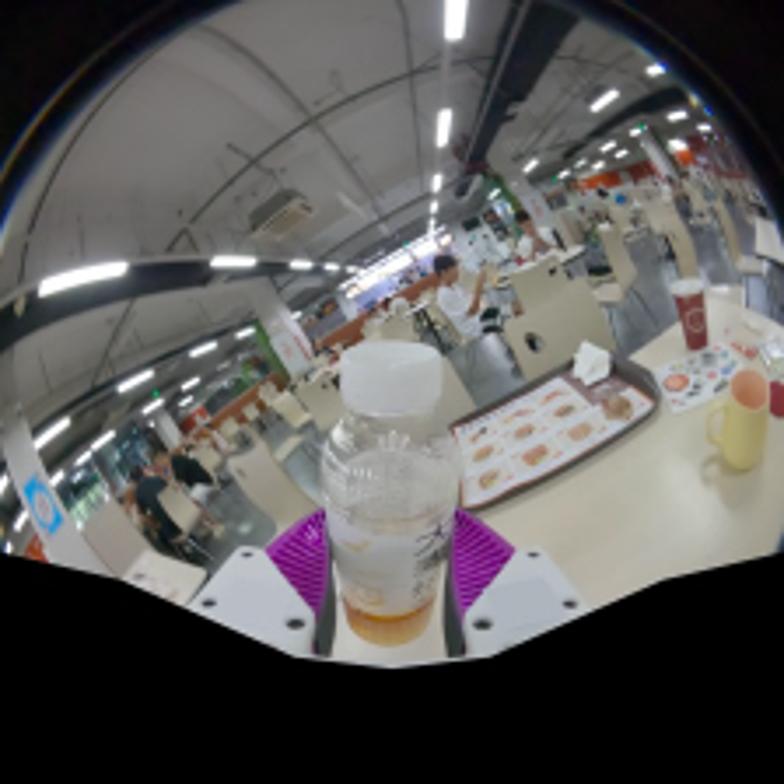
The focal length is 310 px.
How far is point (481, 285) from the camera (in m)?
2.449
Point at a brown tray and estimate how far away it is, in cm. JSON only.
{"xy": [631, 372], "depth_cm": 42.5}
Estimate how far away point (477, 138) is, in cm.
407.2
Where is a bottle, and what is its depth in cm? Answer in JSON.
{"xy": [390, 474], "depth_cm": 9.4}
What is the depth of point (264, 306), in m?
7.026
